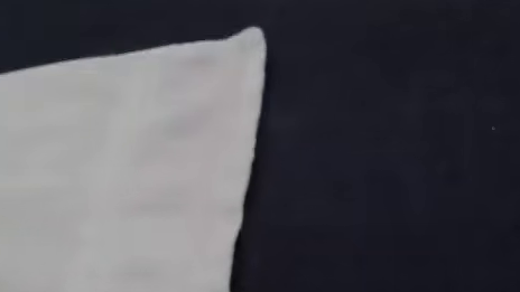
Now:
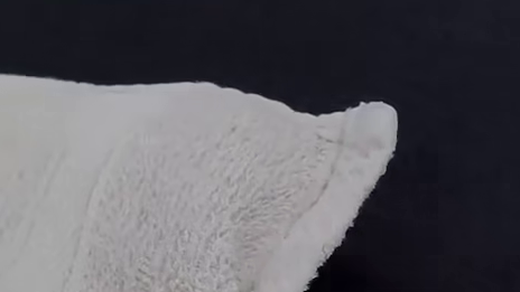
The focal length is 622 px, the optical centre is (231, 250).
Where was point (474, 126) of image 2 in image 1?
[290, 69]
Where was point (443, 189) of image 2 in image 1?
[277, 106]
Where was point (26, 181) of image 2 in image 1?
[33, 181]
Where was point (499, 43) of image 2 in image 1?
[299, 19]
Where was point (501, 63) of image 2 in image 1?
[302, 29]
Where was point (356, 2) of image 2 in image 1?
[206, 27]
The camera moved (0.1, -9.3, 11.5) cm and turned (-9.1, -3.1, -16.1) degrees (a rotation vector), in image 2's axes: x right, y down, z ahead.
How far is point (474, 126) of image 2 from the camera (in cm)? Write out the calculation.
In image 1: (290, 69)
Lens distortion: too large to triangulate
Depth ≈ 19.1 cm
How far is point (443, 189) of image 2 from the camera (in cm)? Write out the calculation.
In image 1: (277, 106)
Lens distortion: too large to triangulate
Depth ≈ 18.4 cm
